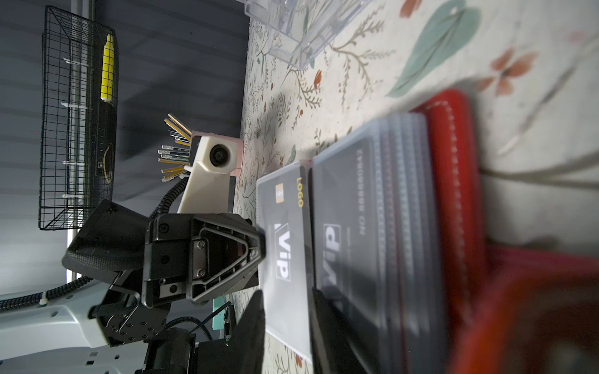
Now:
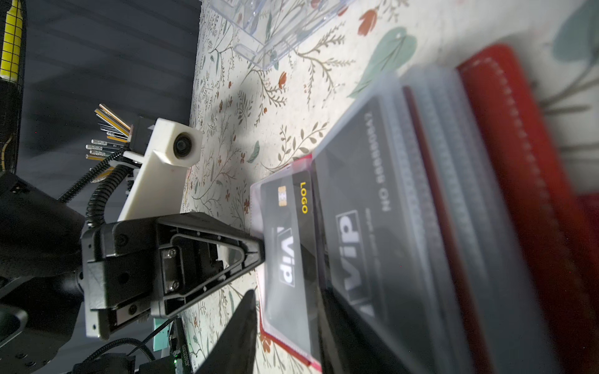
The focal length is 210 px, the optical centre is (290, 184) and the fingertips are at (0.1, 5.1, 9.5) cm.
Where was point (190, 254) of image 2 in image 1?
[217, 248]
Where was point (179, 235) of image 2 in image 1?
[205, 228]
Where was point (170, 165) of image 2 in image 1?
[210, 173]
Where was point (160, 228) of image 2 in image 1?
[194, 222]
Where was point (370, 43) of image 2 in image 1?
[415, 27]
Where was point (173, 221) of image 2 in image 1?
[204, 217]
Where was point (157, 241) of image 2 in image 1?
[191, 233]
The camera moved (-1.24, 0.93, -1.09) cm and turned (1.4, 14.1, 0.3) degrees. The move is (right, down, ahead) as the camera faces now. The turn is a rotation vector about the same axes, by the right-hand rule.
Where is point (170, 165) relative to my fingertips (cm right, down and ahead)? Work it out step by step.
Match in image 1: (210, 173)
Lens distortion: small
Corrected for the turn = (210, 173) rotated by (-1.4, -14.1, -0.3) degrees = (143, 178)
Parallax in x = 143 - 170 = -27 px
Pixels from centre = 143 - 290 = -147 px
Depth = (focal length · move right - pixels from centre · move ahead) / parallax = (210 · (-1.24) - (-147) · (-1.09)) / (-27) = (-260.4 - 160.23) / (-27) = -420.63 / (-27) = 15.6 cm
Right of the camera = (x - centre x) · depth / focal length = (170 - 290) · 15.6 / 210 = -8.9 cm
Down from the camera = (y - centre y) · depth / focal length = (165 - 184) · 15.6 / 210 = -1.4 cm
From the fingertips = (right, down, depth) - fingertips = (-8.9, -1.4, 15.6) - (0.1, 5.1, 9.5) = (-9.0, -6.5, 6.1) cm
Would closing now pinch that exact spot? no
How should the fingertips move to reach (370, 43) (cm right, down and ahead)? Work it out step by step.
Match in image 1: (415, 27)
Lens distortion: small
Corrected for the turn = (415, 27) rotated by (-1.4, -14.1, -0.3) degrees = (351, 50)
Parallax in x = 351 - 370 = -19 px
Pixels from centre = 351 - 290 = 61 px
Depth = (focal length · move right - pixels from centre · move ahead) / parallax = (210 · (-1.24) - 61 · (-1.09)) / (-19) = (-260.4 - (-66.49)) / (-19) = -193.91 / (-19) = 10.2 cm
Right of the camera ≈ 3.9 cm
Down from the camera ≈ -6.4 cm
From the fingertips = (right, down, depth) - fingertips = (3.9, -6.4, 10.2) - (0.1, 5.1, 9.5) = (3.8, -11.5, 0.7) cm
Would closing now pinch that exact spot? no
